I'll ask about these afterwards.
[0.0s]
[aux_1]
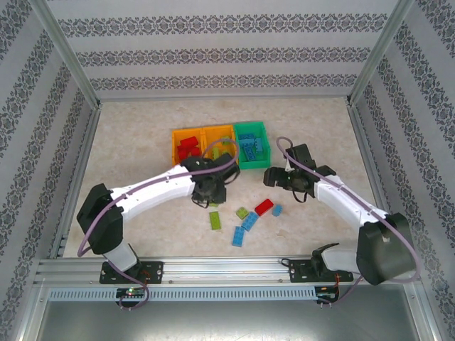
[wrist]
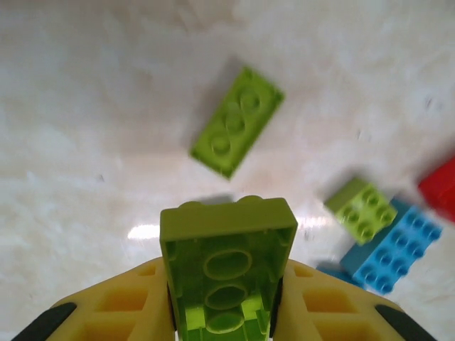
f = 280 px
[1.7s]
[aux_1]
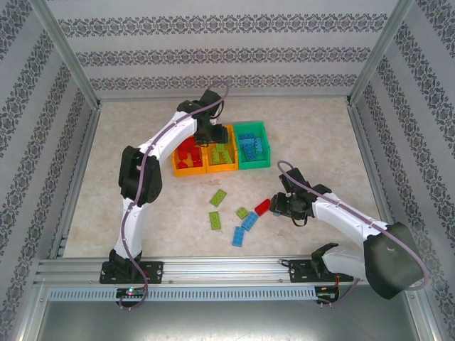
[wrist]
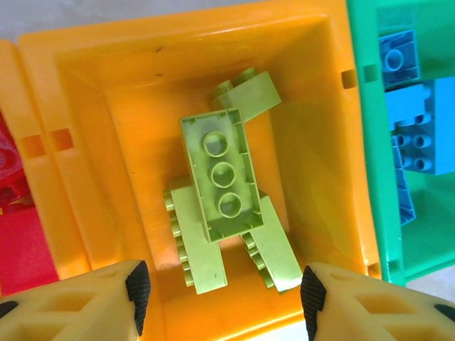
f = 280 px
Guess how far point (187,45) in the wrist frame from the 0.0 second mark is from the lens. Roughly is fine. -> 17 centimeters.
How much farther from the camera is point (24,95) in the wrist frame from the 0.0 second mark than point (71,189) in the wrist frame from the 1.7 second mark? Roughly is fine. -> 7 centimeters.
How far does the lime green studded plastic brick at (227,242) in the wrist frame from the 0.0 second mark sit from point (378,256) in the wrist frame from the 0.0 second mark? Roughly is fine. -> 17 centimeters.
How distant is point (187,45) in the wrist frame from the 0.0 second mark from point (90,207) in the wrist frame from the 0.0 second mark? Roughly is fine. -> 12 centimeters.
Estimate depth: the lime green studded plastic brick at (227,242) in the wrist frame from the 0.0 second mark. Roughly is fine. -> 7 centimeters.
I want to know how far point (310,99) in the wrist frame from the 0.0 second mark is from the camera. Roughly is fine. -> 18 centimeters.
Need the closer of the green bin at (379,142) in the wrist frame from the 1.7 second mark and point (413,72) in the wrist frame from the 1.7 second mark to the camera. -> The green bin at (379,142) in the wrist frame from the 1.7 second mark.
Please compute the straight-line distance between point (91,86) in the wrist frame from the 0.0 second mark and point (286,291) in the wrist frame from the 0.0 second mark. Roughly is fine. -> 16 centimeters.
